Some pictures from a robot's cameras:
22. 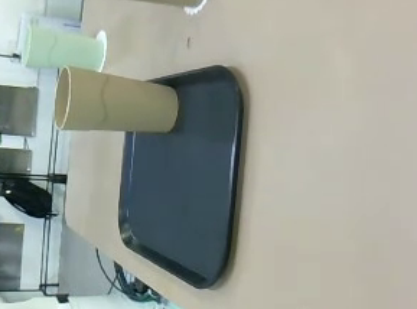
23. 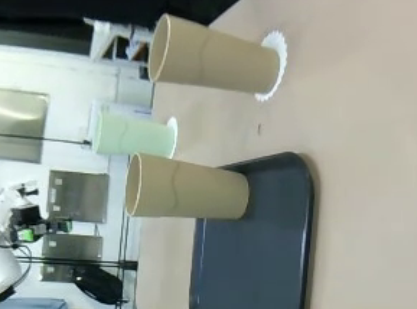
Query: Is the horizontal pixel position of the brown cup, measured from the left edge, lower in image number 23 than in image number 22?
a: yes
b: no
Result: b
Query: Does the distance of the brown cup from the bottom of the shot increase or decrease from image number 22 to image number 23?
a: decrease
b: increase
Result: a
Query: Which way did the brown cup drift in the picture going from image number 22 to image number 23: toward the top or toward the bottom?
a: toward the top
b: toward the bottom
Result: b
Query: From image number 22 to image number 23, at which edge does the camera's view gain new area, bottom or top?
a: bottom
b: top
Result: b
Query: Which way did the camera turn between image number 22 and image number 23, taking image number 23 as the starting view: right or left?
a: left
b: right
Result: b
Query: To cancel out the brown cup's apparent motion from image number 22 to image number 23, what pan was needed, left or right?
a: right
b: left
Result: a
